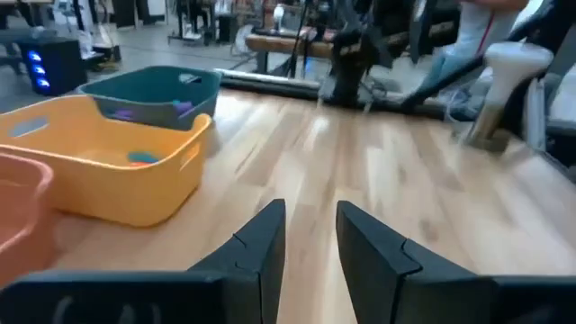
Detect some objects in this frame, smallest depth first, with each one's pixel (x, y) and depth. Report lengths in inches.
red plastic basket: [16, 259]; 8.2 in
yellow plastic basket: [136, 175]; 9.6 in
purple object: [122, 114]; 15.0 in
teal object: [142, 157]; 15.2 in
teal object: [162, 96]; 22.2 in
black computer tower: [55, 65]; 110.3 in
black computer tower: [228, 25]; 189.0 in

